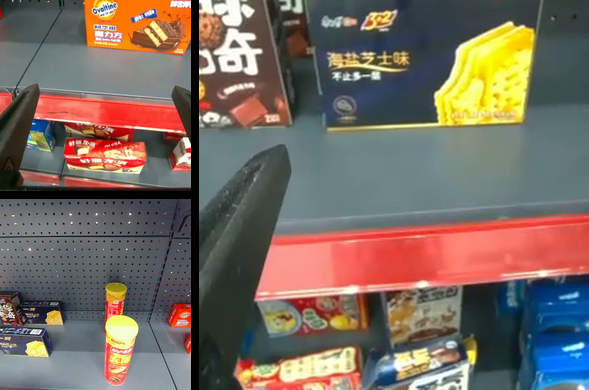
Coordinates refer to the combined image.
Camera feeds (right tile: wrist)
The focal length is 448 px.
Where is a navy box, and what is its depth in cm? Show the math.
Position in the image: (429, 60)
Opposite edges: (313, 58), (535, 51)
Size in pixels = √((535 - 313)² + (58 - 51)²) = 222 px
Actual size ≈ 14.9 cm
Depth = focal length × actual size / size in pixels = 448 × 14.9 / 222 = 30.1 cm
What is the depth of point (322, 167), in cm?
29.3
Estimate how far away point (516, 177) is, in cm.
29.5
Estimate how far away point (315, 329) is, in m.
0.600
